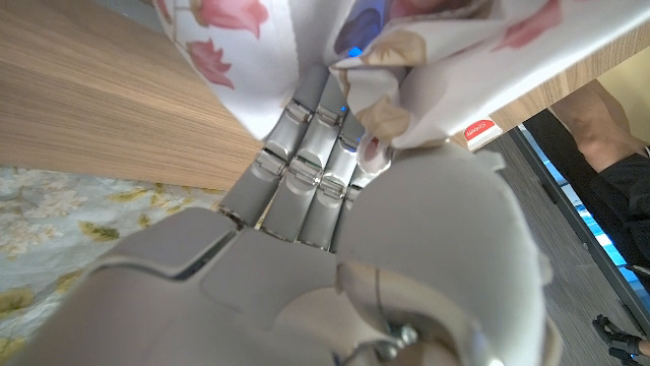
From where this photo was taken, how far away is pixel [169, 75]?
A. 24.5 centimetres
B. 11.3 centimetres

A.

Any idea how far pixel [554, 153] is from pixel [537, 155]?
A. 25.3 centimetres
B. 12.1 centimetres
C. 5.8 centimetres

B.

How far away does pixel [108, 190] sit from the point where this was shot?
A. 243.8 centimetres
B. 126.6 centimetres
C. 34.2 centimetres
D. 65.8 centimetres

C.

